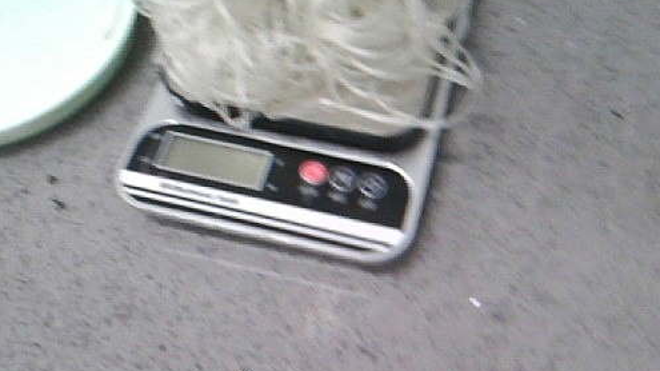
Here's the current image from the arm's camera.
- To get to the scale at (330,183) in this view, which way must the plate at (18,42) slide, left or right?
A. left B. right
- B. right
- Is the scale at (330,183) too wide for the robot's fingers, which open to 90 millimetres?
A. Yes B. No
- B. No
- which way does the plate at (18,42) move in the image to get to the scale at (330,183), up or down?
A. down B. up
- A. down
